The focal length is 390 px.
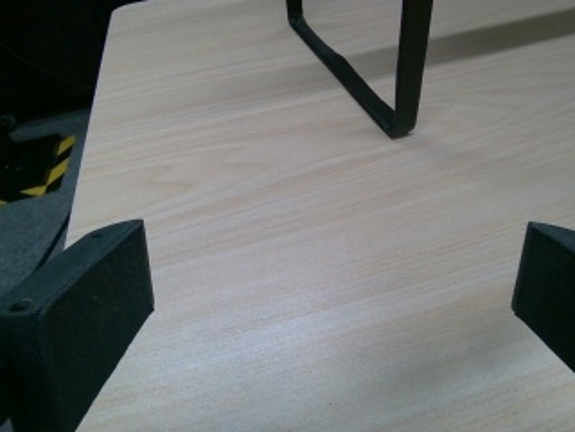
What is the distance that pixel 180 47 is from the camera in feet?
1.03

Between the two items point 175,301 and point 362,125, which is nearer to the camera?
point 175,301

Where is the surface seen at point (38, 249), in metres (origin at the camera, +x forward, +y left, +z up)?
(0.741, 0.468, -0.063)

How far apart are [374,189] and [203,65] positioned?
178mm

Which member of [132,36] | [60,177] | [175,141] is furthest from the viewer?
[60,177]

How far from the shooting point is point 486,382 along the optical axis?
11.3 cm

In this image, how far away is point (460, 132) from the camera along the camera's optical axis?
0.651ft

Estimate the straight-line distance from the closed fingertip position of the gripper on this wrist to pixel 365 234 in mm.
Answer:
49

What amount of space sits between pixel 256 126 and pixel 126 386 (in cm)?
14.7

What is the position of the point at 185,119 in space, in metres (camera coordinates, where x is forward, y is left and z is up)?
(0.236, 0.061, 0.058)

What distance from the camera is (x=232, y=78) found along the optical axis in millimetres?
268

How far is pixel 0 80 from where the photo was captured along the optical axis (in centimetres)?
91.3

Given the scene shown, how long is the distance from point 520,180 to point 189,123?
17.8 centimetres

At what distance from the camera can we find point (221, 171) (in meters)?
0.20

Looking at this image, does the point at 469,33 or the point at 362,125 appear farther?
the point at 469,33

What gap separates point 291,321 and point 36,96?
3.524 feet

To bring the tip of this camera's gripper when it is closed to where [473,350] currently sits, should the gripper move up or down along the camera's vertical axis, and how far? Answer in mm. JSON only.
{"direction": "down", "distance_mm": 35}

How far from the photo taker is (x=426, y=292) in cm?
13.7

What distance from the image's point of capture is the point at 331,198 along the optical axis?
6.90 inches

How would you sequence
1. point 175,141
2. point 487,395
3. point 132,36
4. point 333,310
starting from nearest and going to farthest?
point 487,395, point 333,310, point 175,141, point 132,36

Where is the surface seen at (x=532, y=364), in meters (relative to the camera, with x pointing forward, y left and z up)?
(0.115, -0.074, -0.045)

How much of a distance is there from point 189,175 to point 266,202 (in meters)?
0.05

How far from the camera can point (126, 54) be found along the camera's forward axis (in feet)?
1.03

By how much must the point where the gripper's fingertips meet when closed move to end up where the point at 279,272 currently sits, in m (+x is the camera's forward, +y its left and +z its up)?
(0.037, 0.015, -0.014)

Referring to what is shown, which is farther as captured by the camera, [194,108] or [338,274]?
[194,108]

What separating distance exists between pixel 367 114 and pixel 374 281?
0.11m

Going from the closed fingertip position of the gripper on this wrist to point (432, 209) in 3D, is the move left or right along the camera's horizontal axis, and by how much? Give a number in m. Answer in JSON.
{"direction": "right", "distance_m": 0.049}
